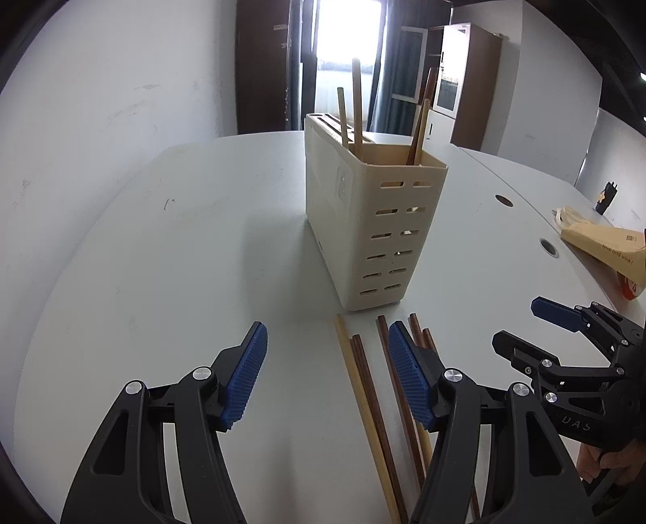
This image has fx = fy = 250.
(1) Depth reading at the surface at x=328, y=280 (metres)? Reply in plain English.
Solution: Somewhere near 0.295 meters.
(2) How far away from the viewer does the surface at x=299, y=99 sit (metres)? Reply in plain English.
Solution: About 2.452 meters.
(3) Farther one, the surface at x=410, y=354 or the surface at x=367, y=369? Reply in plain English.
Solution: The surface at x=367, y=369 sits farther back.
